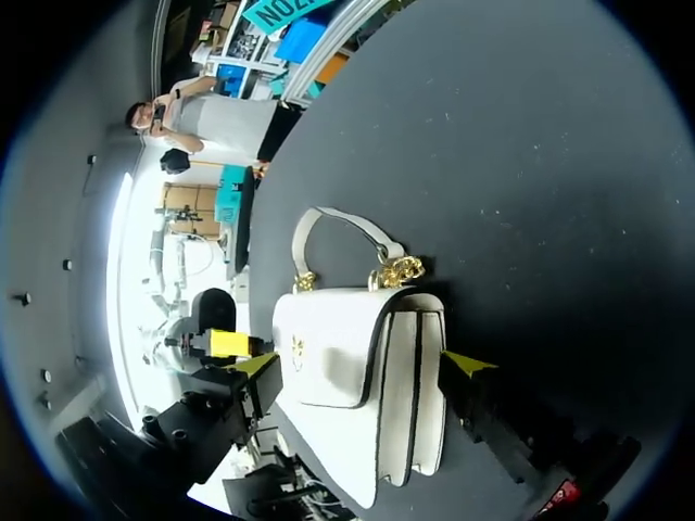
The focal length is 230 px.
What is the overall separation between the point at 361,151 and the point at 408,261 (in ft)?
0.433

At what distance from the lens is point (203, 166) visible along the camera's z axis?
227.7 centimetres

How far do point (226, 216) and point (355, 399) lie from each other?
162.3 cm

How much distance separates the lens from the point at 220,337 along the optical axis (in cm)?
18.0

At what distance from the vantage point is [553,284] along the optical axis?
0.251 ft

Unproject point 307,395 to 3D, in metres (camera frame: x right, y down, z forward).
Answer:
(-0.037, 0.089, 0.141)

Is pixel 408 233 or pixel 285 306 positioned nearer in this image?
pixel 408 233

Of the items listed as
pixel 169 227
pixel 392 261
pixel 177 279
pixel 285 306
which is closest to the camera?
pixel 392 261

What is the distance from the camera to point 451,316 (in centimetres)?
12.3

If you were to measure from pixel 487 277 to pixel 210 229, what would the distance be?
324.9cm

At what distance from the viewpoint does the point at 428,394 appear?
9.8cm

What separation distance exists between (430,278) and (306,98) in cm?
99.2

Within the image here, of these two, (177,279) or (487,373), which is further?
(177,279)

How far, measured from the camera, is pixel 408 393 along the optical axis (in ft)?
0.311

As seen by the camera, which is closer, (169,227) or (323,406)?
(323,406)

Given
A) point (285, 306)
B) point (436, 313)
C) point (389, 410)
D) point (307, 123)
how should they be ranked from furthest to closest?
point (307, 123) > point (285, 306) > point (436, 313) > point (389, 410)

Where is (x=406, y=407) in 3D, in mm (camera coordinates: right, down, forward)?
(22, 65, 93)

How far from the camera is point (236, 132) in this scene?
3.302ft

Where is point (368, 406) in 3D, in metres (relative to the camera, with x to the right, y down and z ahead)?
(0.004, 0.064, 0.094)

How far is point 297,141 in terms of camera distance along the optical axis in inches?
15.30

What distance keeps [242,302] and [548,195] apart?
9.440 ft

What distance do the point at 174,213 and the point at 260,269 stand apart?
1154mm

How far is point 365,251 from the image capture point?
0.194m
